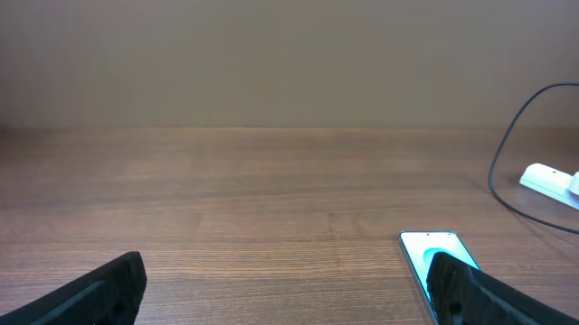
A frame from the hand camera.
Question: Tell me how much farther the gripper must advance to line up with the phone at pixel (421, 243).
Answer: Roughly 193mm.

Question: Give the lateral move that would center the gripper on the phone at pixel (421, 243).
Answer: 152mm to the right.

